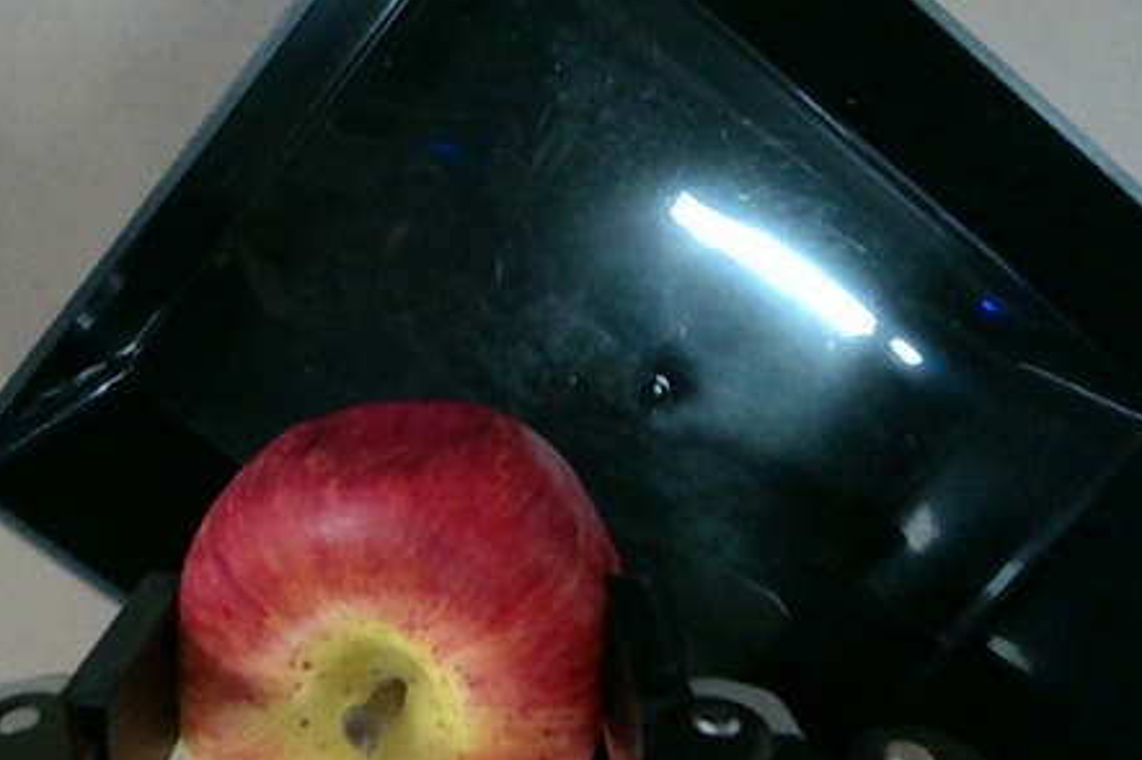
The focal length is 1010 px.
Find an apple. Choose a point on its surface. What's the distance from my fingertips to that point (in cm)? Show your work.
Where the fingertips would meet: at (394, 658), depth ≈ 16.4 cm
Apple: at (391, 644), depth ≈ 13.4 cm
Forward = object depth - fingertip depth = 13.4 - 16.4 = -3.0 cm
Right of the fingertips ≈ 0.1 cm
Down from the fingertips ≈ -1.3 cm
Distance = √(forward² + right² + down²) = √((-3.0)² + 0.1² + (-1.3)²) = 3.3 cm
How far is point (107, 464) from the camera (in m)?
0.332
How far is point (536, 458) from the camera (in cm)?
15.3
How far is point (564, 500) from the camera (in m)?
0.149
